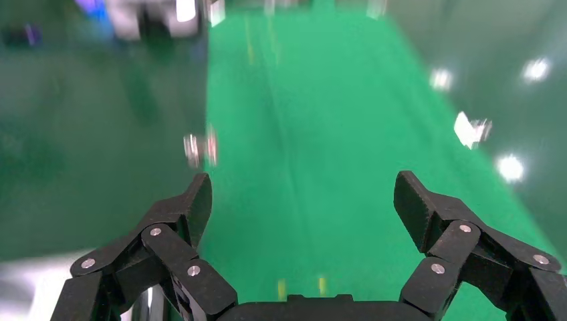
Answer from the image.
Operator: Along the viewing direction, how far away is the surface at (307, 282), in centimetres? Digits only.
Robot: 44
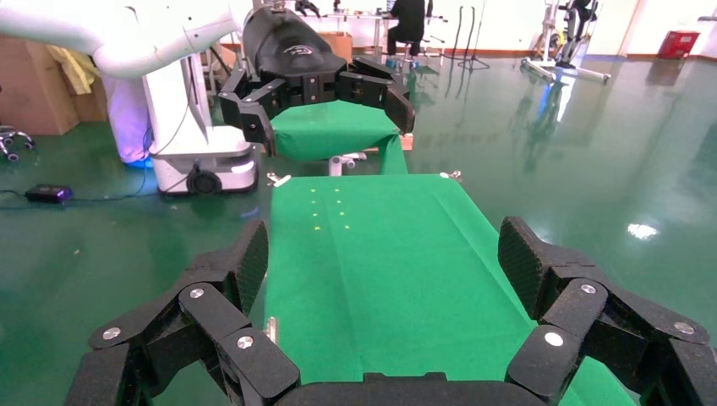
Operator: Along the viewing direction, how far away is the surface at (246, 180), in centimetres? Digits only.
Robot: 187
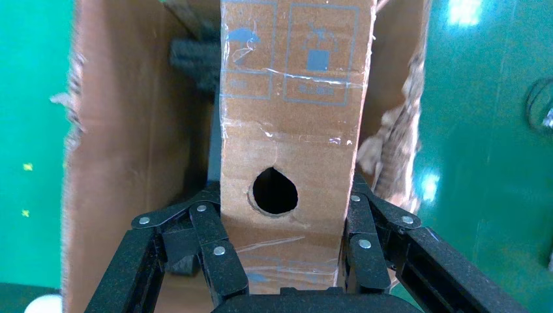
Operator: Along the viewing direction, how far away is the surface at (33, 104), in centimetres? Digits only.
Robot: 44
